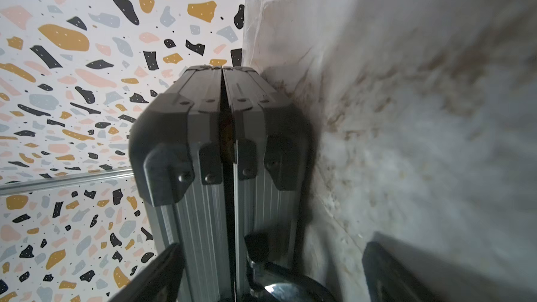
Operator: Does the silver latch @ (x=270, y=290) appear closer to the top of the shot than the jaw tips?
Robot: no
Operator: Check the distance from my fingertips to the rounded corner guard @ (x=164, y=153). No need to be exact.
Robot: 73 millimetres
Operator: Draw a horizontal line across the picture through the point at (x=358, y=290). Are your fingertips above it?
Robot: yes
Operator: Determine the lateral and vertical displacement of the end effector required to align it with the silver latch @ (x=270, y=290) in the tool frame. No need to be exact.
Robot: left 3 millimetres and down 56 millimetres
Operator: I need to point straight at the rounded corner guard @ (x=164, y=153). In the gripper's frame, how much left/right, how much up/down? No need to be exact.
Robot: left 58 millimetres and up 34 millimetres
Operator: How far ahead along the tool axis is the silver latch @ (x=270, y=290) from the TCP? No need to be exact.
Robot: 15 millimetres
